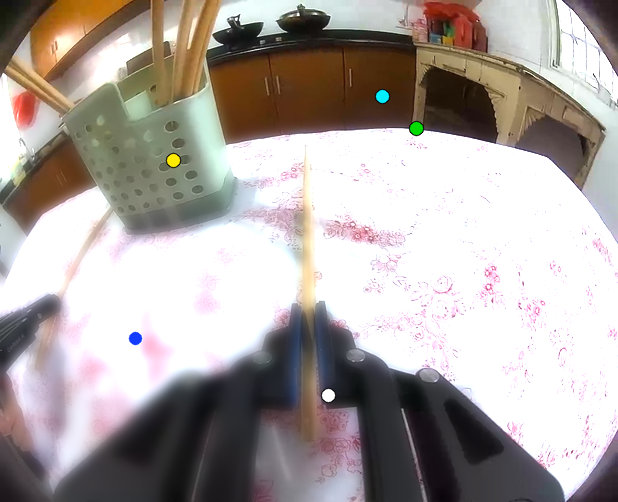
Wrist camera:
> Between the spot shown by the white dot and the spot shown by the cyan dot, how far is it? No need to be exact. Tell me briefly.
Roughly 57 inches.
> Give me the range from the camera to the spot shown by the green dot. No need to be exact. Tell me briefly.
About 46 inches from the camera.
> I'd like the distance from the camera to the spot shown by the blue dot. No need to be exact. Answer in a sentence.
The spot shown by the blue dot sits about 5 inches away.
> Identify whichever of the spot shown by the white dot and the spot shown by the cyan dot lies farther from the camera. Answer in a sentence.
The spot shown by the cyan dot is further away.
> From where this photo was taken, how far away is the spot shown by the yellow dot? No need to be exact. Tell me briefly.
Maybe 6 inches.
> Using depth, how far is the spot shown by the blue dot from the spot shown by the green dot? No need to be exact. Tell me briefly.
About 59 inches.
